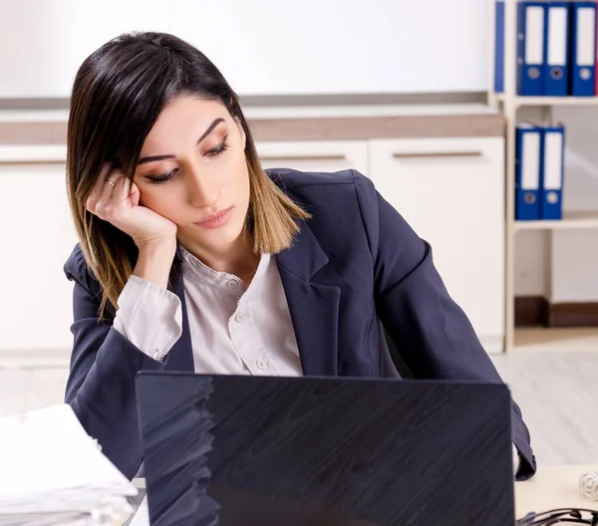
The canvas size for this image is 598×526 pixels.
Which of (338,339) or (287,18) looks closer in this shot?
(338,339)

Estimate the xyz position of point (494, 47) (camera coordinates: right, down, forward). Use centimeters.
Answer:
(74, -81, 386)

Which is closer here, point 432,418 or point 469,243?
point 432,418

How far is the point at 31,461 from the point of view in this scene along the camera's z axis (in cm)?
109

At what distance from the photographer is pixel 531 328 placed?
4074 millimetres

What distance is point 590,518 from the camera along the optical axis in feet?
3.65

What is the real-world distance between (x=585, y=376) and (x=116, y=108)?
2.58m

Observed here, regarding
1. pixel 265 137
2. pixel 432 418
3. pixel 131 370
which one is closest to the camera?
pixel 432 418

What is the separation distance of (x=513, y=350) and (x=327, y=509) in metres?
3.04

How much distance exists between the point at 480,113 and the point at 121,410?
2521 mm

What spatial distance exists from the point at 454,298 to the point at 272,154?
2.75ft

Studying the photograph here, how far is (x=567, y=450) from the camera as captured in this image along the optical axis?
9.50 feet

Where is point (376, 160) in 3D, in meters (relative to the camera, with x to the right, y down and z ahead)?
(0.27, -0.36, 3.64)

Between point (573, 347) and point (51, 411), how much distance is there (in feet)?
9.46

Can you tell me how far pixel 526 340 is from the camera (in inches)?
153

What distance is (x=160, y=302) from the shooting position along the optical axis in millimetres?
1446

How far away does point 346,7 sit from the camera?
3.92m

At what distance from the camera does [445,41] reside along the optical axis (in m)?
3.94

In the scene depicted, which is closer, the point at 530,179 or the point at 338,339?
the point at 338,339

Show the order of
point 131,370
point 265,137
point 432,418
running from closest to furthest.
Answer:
point 432,418 → point 131,370 → point 265,137

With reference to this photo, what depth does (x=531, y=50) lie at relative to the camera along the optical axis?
3.60 metres

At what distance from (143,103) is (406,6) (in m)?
2.77

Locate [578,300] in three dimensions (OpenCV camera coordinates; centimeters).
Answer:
(111, 15, 407)
